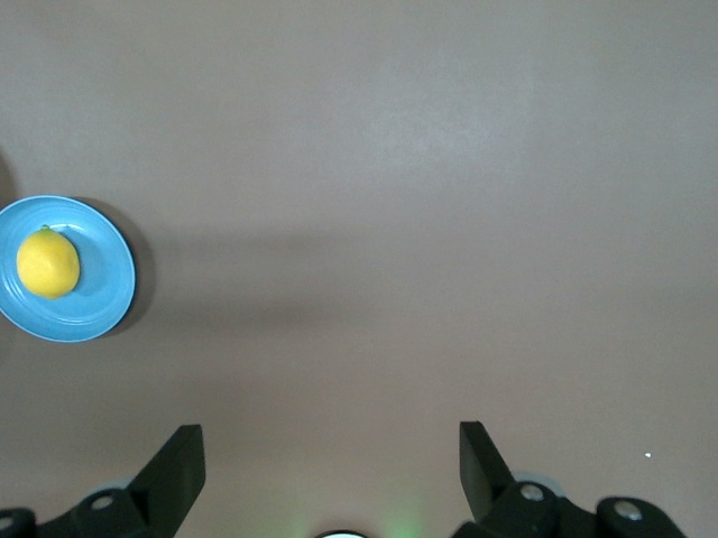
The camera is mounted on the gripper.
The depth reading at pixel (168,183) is 57 centimetres.
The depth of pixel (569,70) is 54 centimetres.
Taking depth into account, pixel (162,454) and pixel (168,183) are 51 centimetres apart.
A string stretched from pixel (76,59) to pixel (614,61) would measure 67 centimetres.
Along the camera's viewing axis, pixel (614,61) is 54 centimetres out.
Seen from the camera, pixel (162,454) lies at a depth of 13 centimetres.
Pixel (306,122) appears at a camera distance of 55 centimetres.
